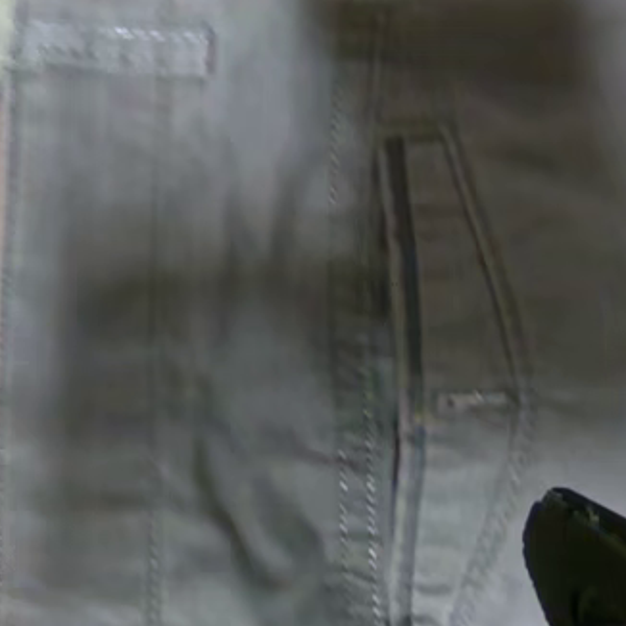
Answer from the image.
need to line up on the grey cloth near (404, 129), how much each way
Measure in centimeters.
Move 4.9 cm right and 3.8 cm up to align with the grey cloth near (404, 129).
Advance the TCP 6 cm along its approach direction: would it remain short of the grey cloth near (404, 129)?
yes
